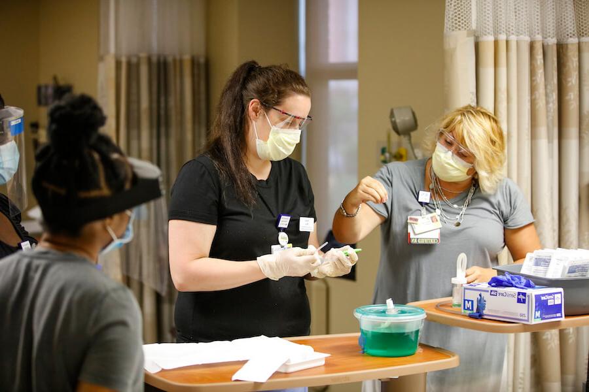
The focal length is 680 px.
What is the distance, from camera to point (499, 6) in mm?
2998

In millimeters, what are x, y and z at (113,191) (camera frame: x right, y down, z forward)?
(-334, -9, 1256)

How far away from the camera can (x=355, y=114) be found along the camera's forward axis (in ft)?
14.7

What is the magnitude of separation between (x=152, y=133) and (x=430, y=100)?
2.00m

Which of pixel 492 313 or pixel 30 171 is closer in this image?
pixel 492 313

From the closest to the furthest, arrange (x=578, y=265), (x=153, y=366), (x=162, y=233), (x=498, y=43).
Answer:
(x=153, y=366)
(x=578, y=265)
(x=498, y=43)
(x=162, y=233)

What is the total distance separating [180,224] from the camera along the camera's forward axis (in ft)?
6.62

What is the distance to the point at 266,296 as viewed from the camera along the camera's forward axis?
2.17 m

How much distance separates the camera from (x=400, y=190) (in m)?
2.63

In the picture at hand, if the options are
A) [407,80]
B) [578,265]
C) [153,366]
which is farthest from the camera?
[407,80]

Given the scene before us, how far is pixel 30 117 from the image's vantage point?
19.8 feet

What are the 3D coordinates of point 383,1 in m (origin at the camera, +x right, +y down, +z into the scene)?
(0.52, -1.13, 3.96)

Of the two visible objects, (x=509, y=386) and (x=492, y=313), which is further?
(x=509, y=386)

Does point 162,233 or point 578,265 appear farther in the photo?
point 162,233

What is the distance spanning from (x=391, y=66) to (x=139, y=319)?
301 centimetres

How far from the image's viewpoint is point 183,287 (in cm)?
201

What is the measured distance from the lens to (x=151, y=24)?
4.79m

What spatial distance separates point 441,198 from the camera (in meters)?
2.64

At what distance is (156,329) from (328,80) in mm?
2109

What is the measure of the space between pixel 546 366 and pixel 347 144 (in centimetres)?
200

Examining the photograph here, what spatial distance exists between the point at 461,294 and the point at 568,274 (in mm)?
338

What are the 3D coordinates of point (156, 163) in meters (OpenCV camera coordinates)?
(-0.98, -0.23, 4.83)

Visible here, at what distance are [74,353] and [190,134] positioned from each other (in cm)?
373
